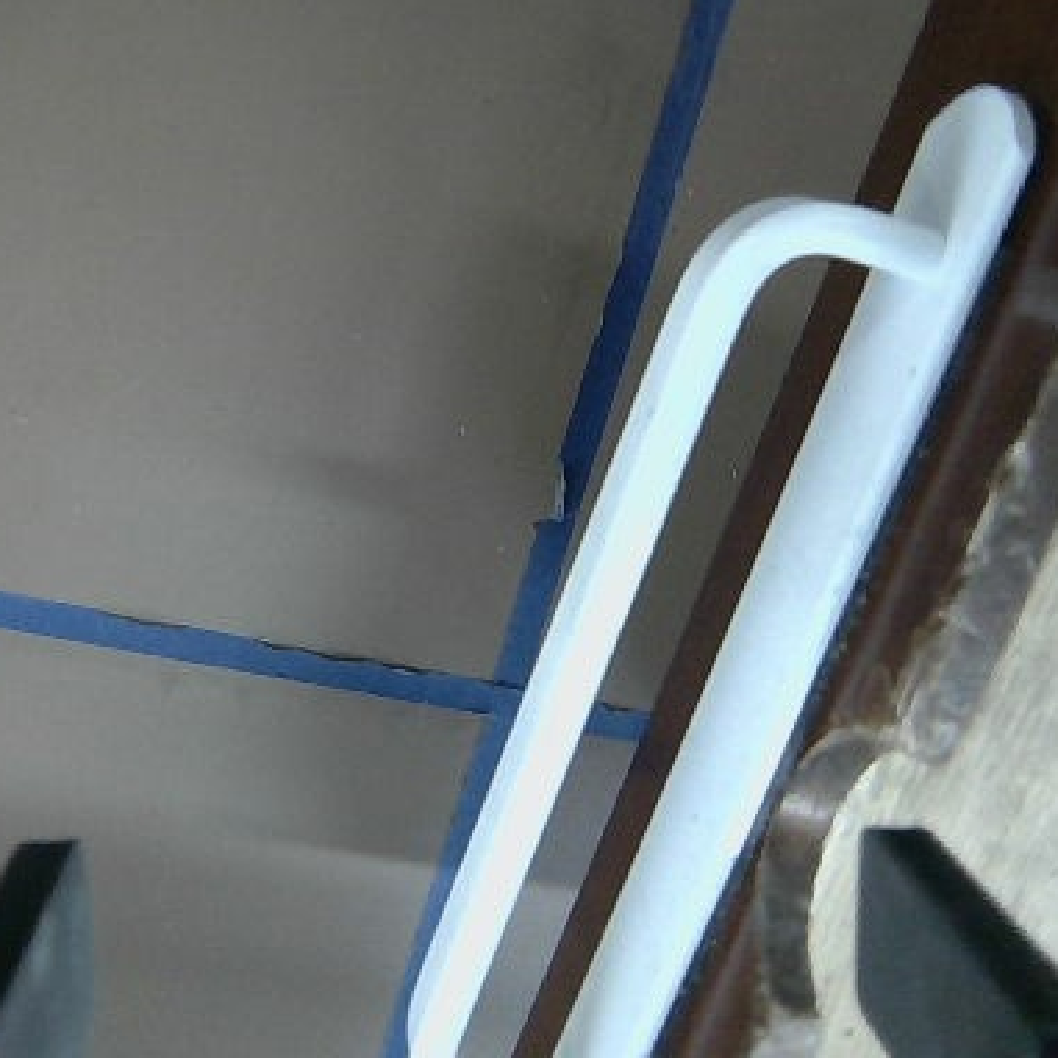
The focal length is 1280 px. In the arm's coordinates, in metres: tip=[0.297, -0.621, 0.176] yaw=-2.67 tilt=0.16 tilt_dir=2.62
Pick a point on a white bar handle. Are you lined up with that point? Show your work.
White bar handle: pixel (926, 251)
Where the gripper would land: (354, 464)
Gap right in the image ≈ 0.069 m
Gap up in the image ≈ 0.071 m
Image right, in the arm's axes = (cos(yaw), sin(yaw)) = (cos(-2.67), sin(-2.67)) = (-0.891, -0.454)
Image up, in the arm's axes = (-sin(yaw), cos(yaw)) = (0.454, -0.891)
Move = gap right · image right + gap up · image up = 0.069 · (-0.891, -0.454) + 0.071 · (0.454, -0.891) = (-0.029, -0.095) m
Goal = tip + move = (0.297, -0.621) + (-0.029, -0.095) = (0.268, -0.716) m
Distance to move = √((-0.029)² + (-0.095)²) = 0.099 m
Lined up (within 0.02 m)? 0.099 ≥ 0.02, so no
